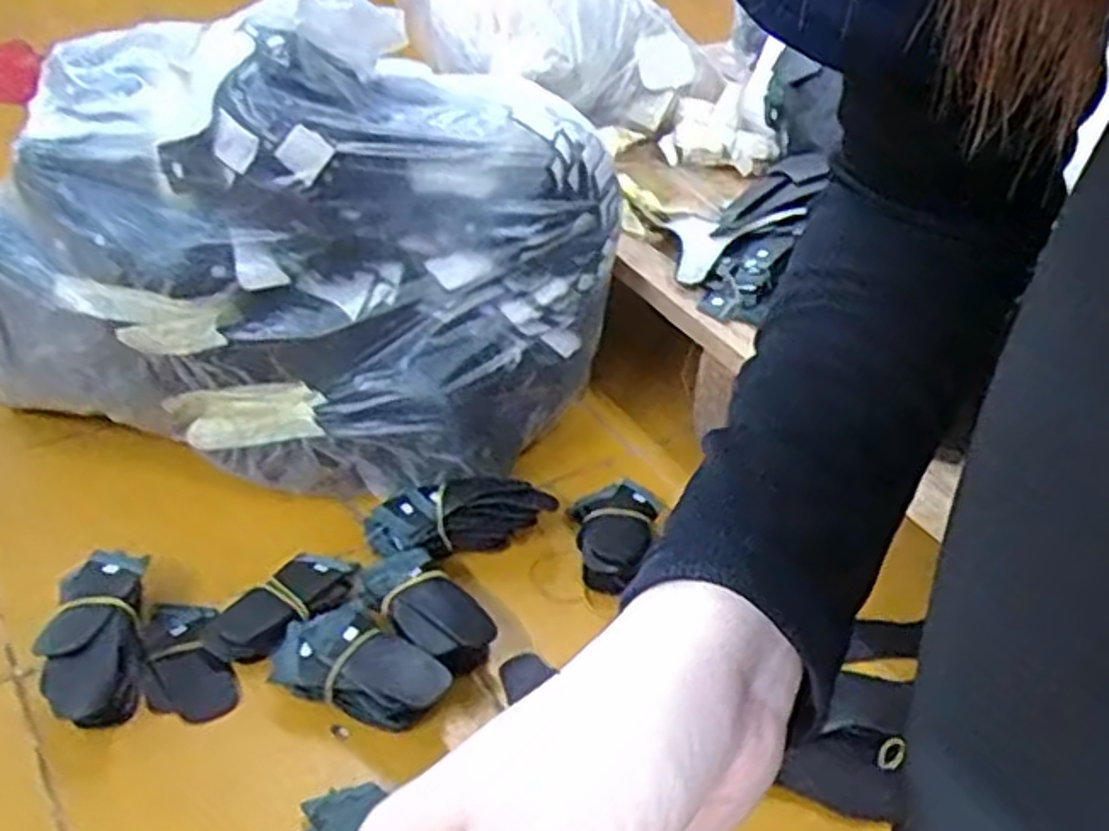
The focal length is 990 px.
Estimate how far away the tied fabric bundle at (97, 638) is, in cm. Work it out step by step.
Edges: (97, 550), (87, 728)
Physical span: about 9.4 cm
Apparent span = sqrt((97 - 87)^2 + (728 - 550)^2) = 178 px
Depth = focal length * physical span / apparent span = 990 * 9.4 / 178 = 52.3 cm
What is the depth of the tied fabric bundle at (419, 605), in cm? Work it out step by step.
Edges: (377, 560), (486, 660)
Physical span: about 8.5 cm
Apparent span = sqrt((486 - 377)^2 + (660 - 560)^2) = 148 px
Depth = focal length * physical span / apparent span = 990 * 8.5 / 148 = 56.9 cm
